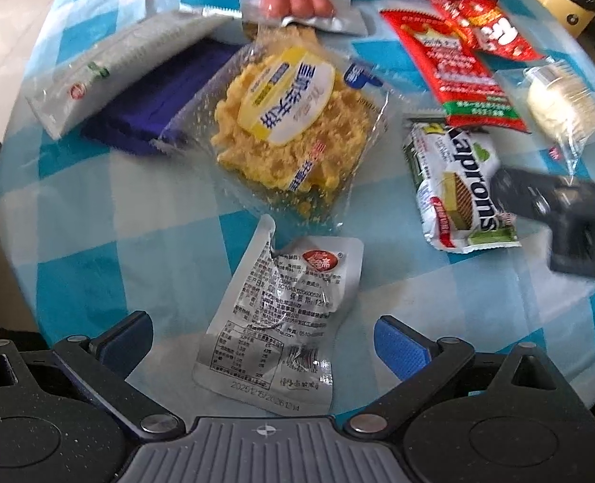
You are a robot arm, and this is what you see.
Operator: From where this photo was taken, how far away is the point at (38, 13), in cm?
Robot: Somewhere near 62.6 centimeters.
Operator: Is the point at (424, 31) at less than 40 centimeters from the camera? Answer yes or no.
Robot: yes
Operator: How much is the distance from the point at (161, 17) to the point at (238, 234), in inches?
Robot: Close to 6.1 inches.
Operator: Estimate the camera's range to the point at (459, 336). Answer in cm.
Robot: Roughly 17.0 centimeters from the viewpoint.
